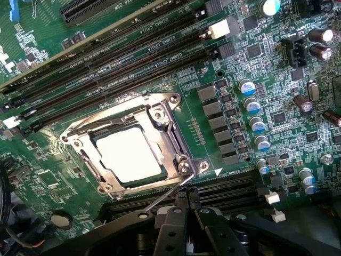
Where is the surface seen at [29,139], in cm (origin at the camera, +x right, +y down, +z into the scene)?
(-11.7, 0.8, 17.2)

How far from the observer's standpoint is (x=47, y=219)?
0.223 metres

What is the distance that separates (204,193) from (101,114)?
0.100 m

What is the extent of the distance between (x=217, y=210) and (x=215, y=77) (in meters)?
0.076

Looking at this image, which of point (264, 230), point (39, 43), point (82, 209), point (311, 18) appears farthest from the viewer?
point (82, 209)

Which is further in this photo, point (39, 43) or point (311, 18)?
point (39, 43)

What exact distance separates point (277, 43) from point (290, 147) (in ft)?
0.229

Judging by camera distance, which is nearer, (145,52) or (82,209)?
(145,52)

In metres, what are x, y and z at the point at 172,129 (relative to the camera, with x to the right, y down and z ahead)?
(0.001, -0.001, 0.144)

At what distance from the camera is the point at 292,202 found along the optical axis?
0.541 feet

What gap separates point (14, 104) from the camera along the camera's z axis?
14.3 centimetres

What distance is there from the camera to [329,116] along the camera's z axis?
124 mm

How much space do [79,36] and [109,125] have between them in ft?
0.197

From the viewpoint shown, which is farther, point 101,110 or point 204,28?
point 101,110

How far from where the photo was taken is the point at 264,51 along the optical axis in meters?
0.116

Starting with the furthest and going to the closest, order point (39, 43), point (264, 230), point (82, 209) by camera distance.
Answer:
point (82, 209)
point (39, 43)
point (264, 230)

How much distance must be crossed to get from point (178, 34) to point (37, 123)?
0.120 metres

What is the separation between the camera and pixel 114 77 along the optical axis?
13.3 cm

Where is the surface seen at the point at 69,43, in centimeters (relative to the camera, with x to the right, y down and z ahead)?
(-6.3, -5.4, 12.9)

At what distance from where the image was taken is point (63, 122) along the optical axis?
0.158m

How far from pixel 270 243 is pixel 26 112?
167 millimetres

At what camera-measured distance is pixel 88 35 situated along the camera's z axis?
0.126 meters

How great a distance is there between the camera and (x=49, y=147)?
0.173 m
